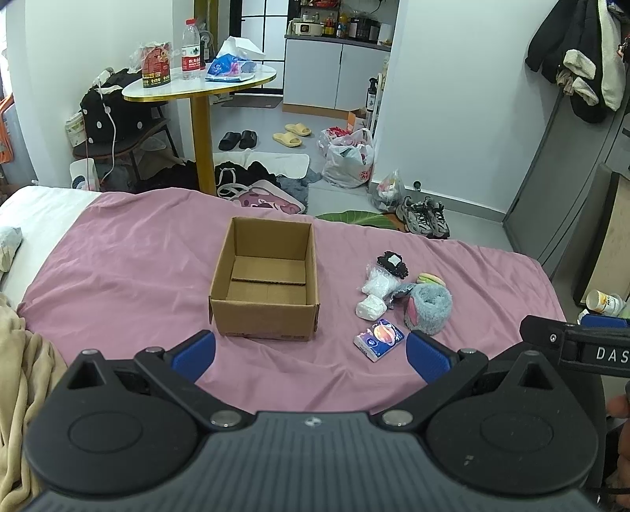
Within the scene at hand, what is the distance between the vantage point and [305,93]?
89.05 inches

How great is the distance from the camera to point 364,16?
6.217 feet

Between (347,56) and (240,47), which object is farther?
(347,56)

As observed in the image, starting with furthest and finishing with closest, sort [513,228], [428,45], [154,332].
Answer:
[513,228], [428,45], [154,332]

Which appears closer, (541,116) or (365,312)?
(365,312)

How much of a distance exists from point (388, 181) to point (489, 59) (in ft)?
2.796

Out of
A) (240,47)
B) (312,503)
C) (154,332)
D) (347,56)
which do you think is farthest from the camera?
(347,56)

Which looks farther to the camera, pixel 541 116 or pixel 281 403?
pixel 541 116

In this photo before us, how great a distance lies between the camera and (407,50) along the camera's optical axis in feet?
3.384

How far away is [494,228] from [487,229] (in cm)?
7.2

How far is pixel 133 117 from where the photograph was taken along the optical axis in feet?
3.358

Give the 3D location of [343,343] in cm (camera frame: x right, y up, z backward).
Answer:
(5.1, -12.7, -45.0)

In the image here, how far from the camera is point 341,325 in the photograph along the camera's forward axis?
0.476m

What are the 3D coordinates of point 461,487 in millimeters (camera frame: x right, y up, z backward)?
(27, -41, -36)

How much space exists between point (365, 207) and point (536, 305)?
1.061 m

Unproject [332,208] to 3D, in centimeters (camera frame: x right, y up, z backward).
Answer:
(10.2, 27.6, -145.0)

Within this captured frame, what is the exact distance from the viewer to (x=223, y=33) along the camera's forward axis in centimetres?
221.2

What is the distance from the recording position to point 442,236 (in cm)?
131.3

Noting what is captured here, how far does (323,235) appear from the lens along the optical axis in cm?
62.5

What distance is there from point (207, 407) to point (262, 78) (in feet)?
3.037

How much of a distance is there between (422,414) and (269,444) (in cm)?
3.7

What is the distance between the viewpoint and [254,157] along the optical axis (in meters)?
1.701

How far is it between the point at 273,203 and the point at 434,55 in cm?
104.6
